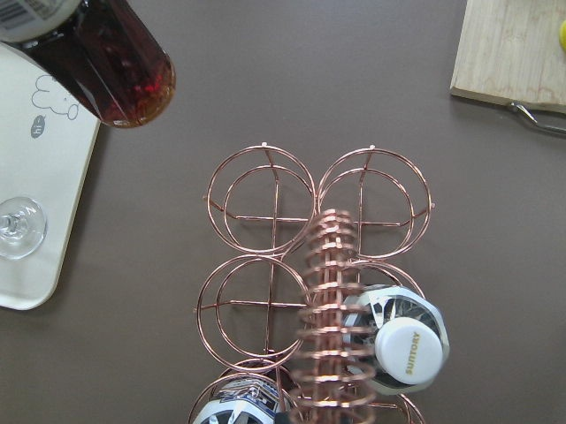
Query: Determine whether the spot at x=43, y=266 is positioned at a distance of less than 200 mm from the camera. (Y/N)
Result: N
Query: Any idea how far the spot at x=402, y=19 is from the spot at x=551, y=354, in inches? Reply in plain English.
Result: The 3D distance between the spot at x=402, y=19 and the spot at x=551, y=354 comes to 15.0 in.
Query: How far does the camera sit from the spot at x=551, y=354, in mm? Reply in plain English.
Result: From the viewpoint of this photo, the spot at x=551, y=354 is 392 mm away.
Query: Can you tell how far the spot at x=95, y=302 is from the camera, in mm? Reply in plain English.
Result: The spot at x=95, y=302 lies at roughly 438 mm from the camera.
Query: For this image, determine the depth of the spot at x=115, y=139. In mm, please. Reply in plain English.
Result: The distance between the lens and the spot at x=115, y=139 is 468 mm.
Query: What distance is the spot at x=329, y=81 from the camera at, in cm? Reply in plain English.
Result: From the lens, the spot at x=329, y=81 is about 45.8 cm away.
